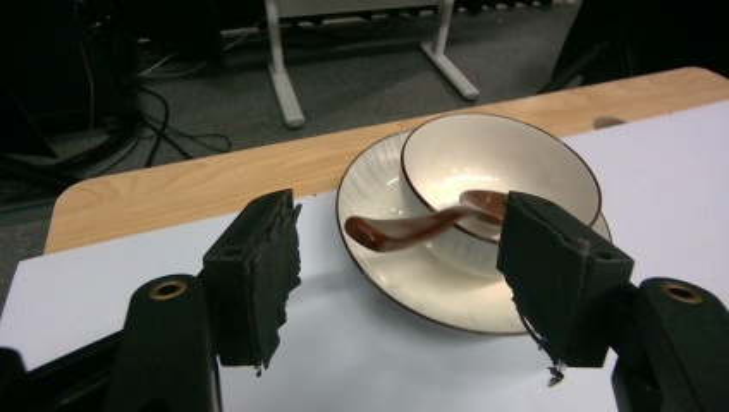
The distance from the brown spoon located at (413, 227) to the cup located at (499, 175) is 136 millimetres.
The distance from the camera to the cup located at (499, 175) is 258 millimetres.
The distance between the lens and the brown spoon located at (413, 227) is 148 millimetres.
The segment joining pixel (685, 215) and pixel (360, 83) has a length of 1440 millimetres.
